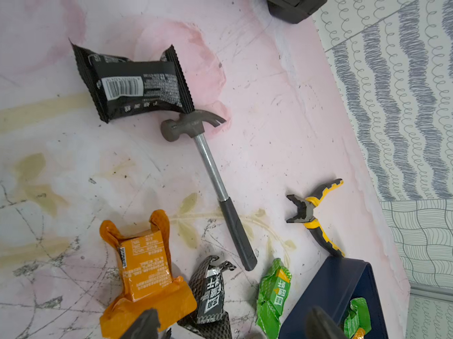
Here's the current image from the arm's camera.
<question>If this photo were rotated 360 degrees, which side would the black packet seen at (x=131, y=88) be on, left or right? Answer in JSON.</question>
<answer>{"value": "left"}</answer>
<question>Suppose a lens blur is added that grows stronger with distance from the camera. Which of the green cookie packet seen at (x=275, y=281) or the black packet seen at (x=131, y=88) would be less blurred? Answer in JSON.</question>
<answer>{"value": "the black packet"}</answer>
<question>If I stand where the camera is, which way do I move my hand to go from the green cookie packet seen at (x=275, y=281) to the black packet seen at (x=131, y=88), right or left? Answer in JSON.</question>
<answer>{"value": "left"}</answer>
